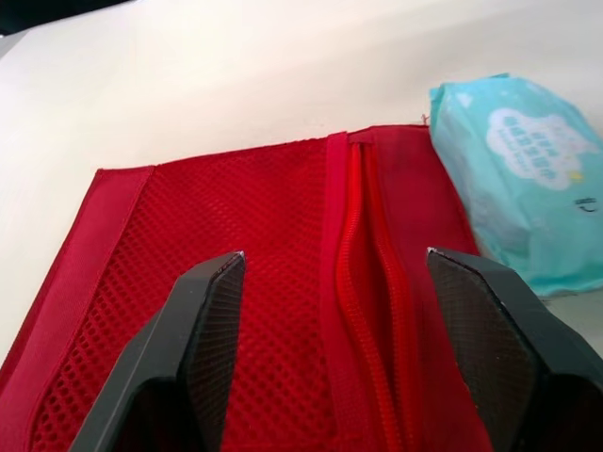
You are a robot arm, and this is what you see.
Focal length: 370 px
Question: What's the distance to the point at column 5, row 312 from the camera position, in mm?
Answer: About 165 millimetres.

Question: How far is the point at column 476, row 118 from me, looking through this camera, in mm?
Answer: About 136 millimetres.

Question: Can you measure the zipper near column 362, row 282 to the point at column 297, row 286, in mm?
Answer: About 23 millimetres.

Question: Determine whether the zipper near column 362, row 282 is positioned farther from the camera than the point at column 309, row 120. Reply YES or NO.
Answer: NO.

Question: For this image, determine the depth of the point at column 297, row 205. (Unit: mm)
Answer: About 160 millimetres.

Question: Report the depth value at the point at column 297, row 286. (Unit: mm)
Answer: About 132 millimetres.

Question: Estimate depth: the point at column 349, row 321. (Unit: mm)
Answer: About 113 millimetres.

